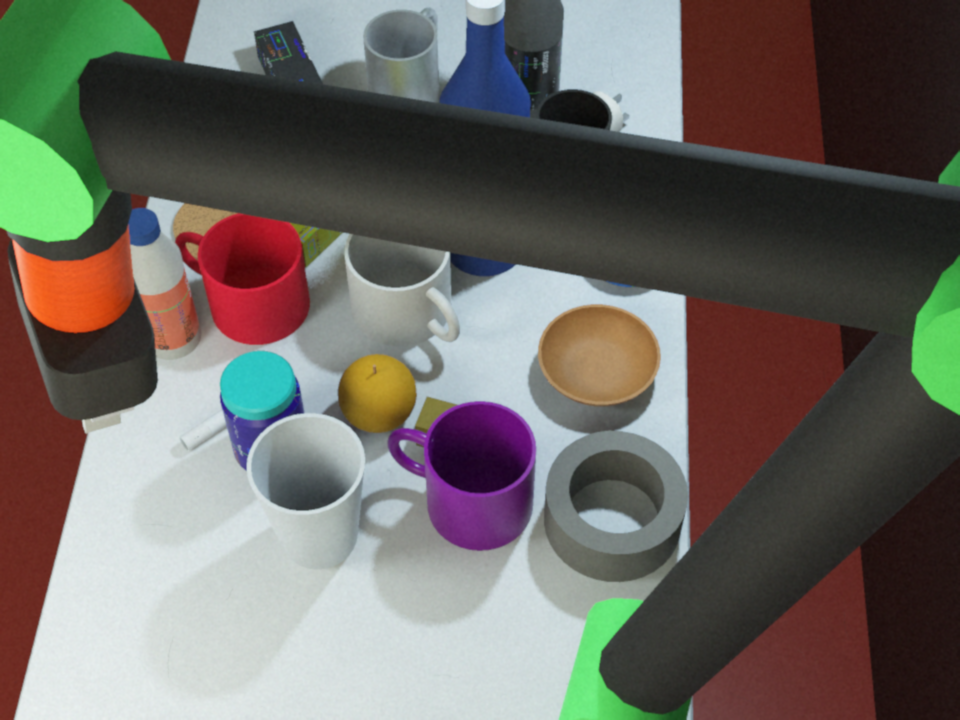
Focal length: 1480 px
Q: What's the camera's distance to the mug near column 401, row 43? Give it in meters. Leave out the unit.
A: 1.48
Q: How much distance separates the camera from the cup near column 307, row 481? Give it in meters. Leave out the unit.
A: 1.20
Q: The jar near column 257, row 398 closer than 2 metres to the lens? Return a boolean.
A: True
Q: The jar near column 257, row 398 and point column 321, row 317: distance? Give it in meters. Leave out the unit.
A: 0.19
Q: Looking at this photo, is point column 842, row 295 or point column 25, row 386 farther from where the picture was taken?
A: point column 25, row 386
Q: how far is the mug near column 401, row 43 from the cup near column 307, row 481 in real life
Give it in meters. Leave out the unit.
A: 0.50
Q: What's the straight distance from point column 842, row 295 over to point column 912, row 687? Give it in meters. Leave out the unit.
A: 1.22
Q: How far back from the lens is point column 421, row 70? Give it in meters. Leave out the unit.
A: 1.42
